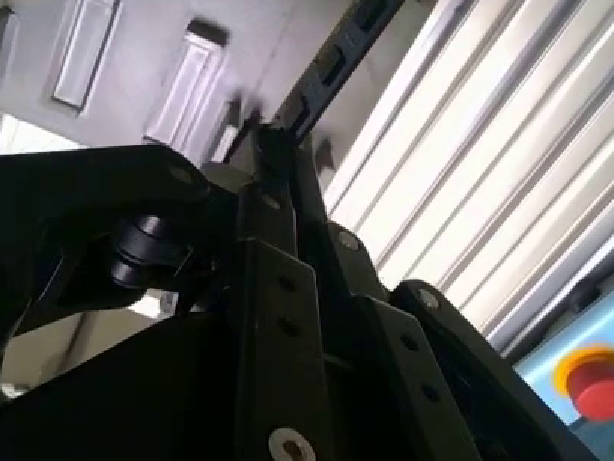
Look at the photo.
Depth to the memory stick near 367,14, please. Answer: 14.8 cm
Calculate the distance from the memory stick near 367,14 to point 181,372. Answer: 10.7 cm
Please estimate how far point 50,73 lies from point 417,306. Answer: 19.9 cm
